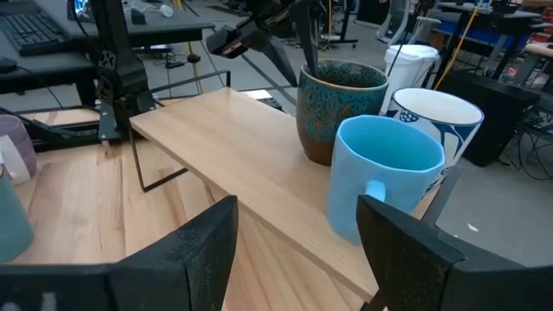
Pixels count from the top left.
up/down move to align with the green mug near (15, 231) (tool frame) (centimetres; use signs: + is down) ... 16.7
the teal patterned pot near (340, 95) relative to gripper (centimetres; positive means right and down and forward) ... [5.7, -1.5, 19.2]
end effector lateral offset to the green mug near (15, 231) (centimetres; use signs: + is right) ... -35.4
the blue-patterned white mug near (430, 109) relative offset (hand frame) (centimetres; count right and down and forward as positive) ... [14.0, -0.5, 17.1]
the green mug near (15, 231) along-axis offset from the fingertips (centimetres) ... 21.4
